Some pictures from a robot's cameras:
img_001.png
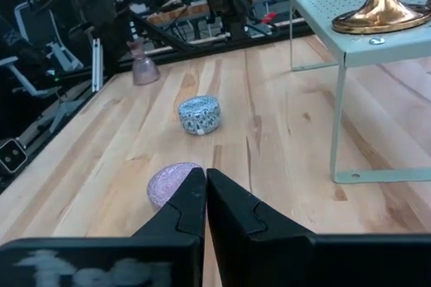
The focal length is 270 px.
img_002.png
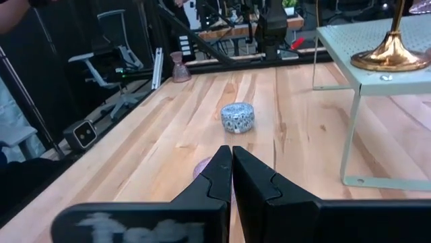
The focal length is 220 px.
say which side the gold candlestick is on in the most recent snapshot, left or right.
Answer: right
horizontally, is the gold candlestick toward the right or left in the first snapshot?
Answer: right
